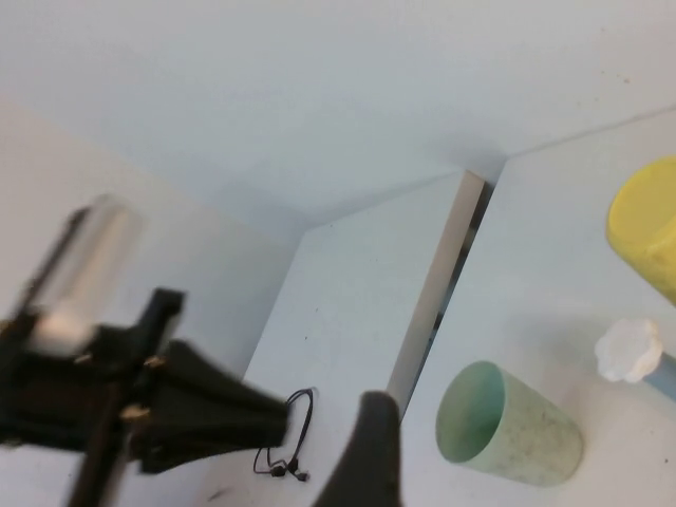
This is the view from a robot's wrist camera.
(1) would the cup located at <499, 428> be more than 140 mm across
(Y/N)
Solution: N
